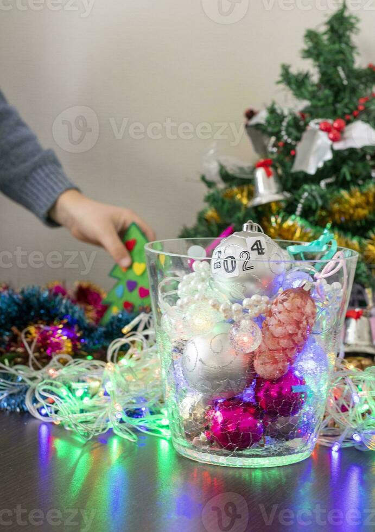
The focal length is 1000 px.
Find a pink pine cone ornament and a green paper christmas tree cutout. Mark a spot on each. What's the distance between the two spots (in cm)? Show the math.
Pink pine cone ornament: pixel (284, 331), depth ~ 86.4 cm
Green paper christmas tree cutout: pixel (129, 278), depth ~ 136.7 cm
Gap across the image ~ 16.8 cm
Depth gap = 136.7 - 86.4 = 50.3 cm
Total distance = sqrt(gap across the image**2 + depth gap**2) = sqrt(16.8**2 + 50.3**2) = 53.0 cm
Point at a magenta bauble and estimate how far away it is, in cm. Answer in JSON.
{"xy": [235, 424], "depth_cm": 87.8}
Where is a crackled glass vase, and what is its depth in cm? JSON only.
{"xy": [247, 342], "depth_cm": 86.3}
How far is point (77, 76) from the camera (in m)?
1.754
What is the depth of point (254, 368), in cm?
87.3
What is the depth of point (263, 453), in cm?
89.6
